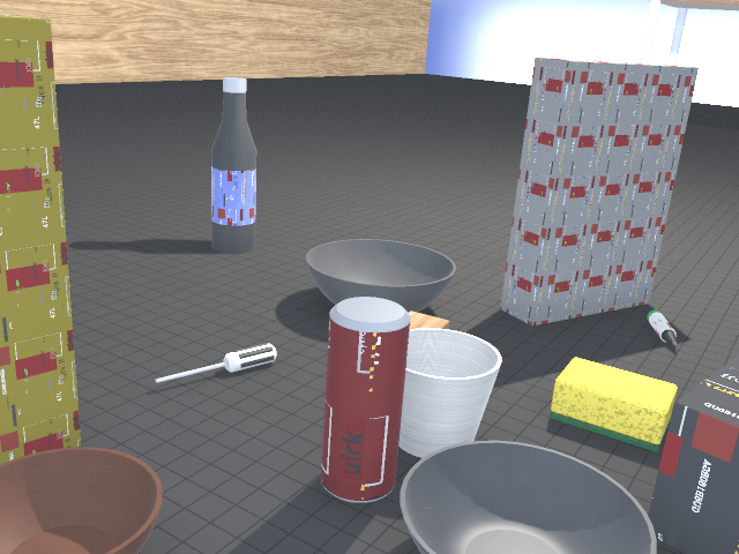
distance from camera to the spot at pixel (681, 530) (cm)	46.5
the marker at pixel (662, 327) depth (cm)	80.2
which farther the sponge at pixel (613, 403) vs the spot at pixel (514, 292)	spot at pixel (514, 292)
